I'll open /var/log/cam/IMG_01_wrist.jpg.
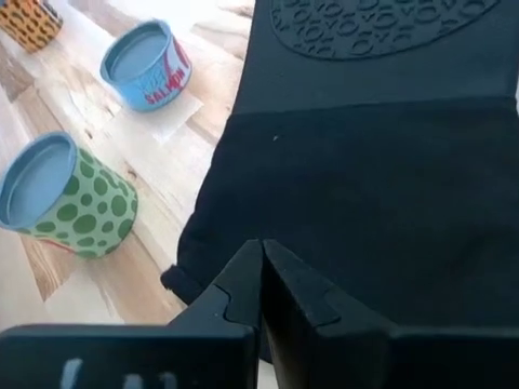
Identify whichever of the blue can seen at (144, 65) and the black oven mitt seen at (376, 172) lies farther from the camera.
the blue can
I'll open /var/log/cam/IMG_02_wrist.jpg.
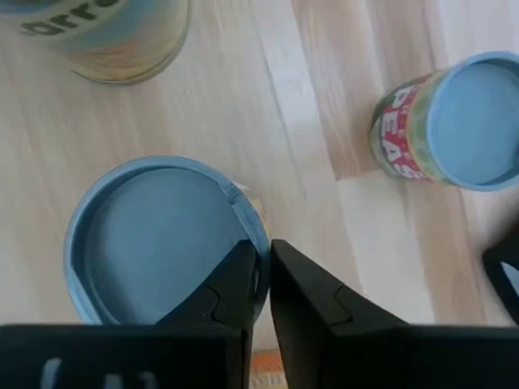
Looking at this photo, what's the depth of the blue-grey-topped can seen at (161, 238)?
11.7 cm
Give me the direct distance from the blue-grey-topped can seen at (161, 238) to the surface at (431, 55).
20.6 cm
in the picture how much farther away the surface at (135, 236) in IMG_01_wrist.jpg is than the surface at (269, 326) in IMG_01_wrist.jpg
13.2 cm
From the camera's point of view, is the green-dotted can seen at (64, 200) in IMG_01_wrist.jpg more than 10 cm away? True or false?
true
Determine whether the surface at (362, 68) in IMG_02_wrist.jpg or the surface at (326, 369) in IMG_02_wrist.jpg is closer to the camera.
the surface at (326, 369) in IMG_02_wrist.jpg
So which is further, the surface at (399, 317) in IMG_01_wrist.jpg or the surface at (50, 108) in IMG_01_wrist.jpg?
the surface at (50, 108) in IMG_01_wrist.jpg
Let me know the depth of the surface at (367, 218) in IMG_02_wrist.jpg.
23.4 cm
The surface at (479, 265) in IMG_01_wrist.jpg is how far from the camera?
13.7 cm
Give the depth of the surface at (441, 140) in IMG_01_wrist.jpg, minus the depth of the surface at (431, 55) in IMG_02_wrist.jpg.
-6.5 cm
